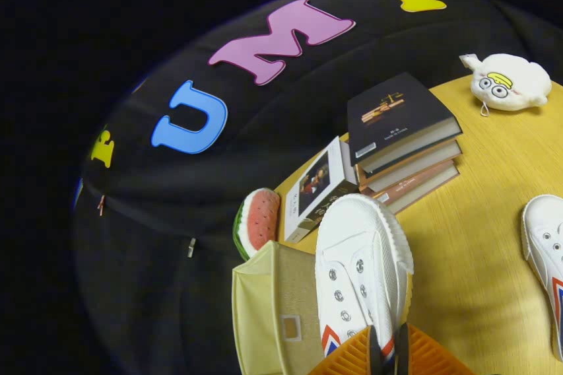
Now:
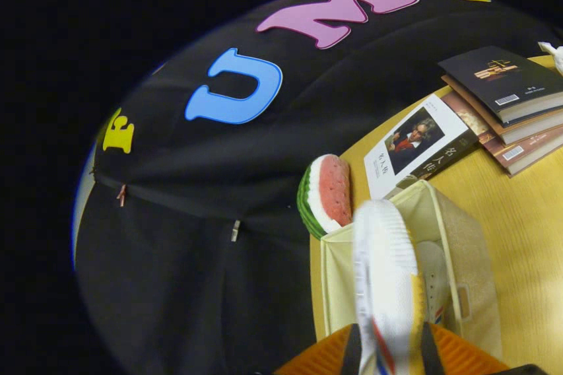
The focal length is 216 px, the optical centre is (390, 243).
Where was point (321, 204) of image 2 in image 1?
[247, 237]
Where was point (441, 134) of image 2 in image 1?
[328, 182]
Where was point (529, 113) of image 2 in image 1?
[394, 159]
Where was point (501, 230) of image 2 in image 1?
hidden
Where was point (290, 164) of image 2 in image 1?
[235, 192]
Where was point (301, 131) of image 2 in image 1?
[244, 162]
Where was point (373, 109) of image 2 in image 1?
[306, 142]
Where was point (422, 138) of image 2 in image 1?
[318, 184]
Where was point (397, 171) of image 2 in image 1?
[300, 213]
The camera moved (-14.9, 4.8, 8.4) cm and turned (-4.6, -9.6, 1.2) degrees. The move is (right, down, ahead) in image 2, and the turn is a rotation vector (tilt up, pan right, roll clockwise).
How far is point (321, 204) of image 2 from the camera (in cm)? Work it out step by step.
Match in image 1: (247, 237)
Lens distortion: too large to triangulate
Depth ≈ 49.0 cm
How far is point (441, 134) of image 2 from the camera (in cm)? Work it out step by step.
Match in image 1: (328, 182)
Lens distortion: too large to triangulate
Depth ≈ 33.1 cm
